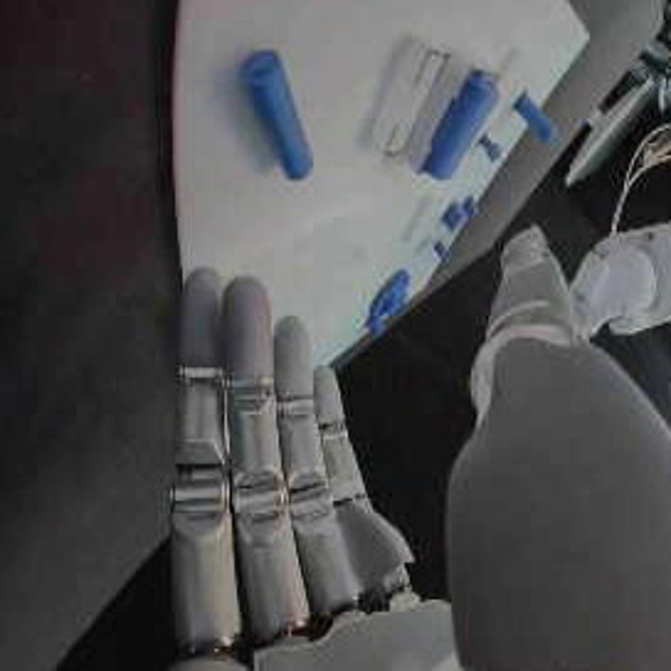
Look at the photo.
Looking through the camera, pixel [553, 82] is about 26.9 cm away.
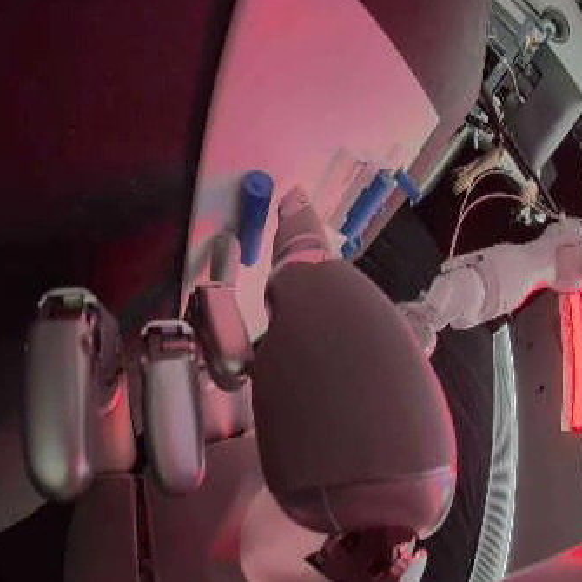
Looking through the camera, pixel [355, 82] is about 10.6 cm away.
